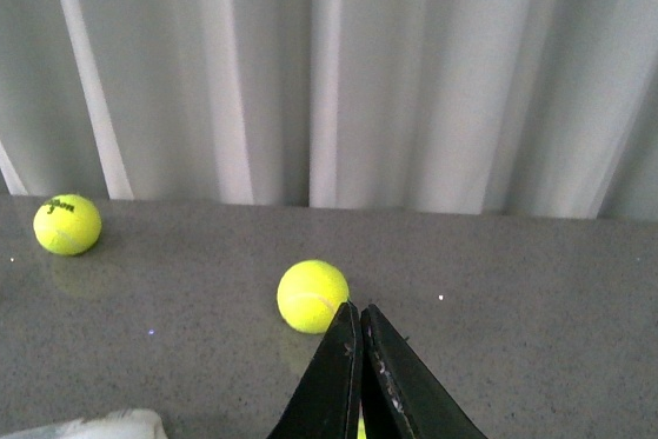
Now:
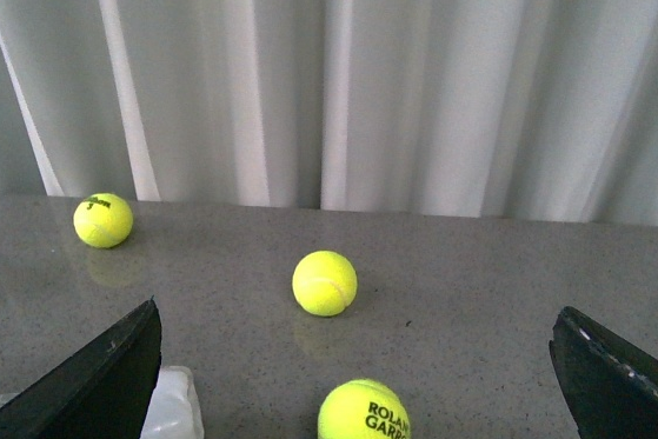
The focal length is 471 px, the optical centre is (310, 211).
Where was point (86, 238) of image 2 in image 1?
[48, 245]
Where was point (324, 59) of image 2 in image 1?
[310, 43]
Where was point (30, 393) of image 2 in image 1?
on the gripper
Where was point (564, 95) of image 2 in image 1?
[573, 82]
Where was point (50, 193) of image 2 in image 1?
[12, 192]
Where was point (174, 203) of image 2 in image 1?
[149, 201]
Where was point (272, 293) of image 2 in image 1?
[255, 306]
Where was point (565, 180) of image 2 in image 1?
[572, 174]
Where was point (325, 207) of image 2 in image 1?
[314, 204]
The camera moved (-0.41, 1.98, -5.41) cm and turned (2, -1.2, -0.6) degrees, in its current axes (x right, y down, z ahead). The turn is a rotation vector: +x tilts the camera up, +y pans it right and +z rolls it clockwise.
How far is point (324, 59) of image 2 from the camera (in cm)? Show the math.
In image 1: (310, 43)
Lens distortion: small
Corrected for the turn = (310, 43) rotated by (-2, 1.2, 0.6) degrees = (321, 61)
Parallax in x = 321 − 324 = -3 px, too small to triangulate
Depth ≈ 59.1 cm
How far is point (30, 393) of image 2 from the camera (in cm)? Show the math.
In image 1: it moves with the camera, so can't triangulate
Depth ≈ 7.0 cm
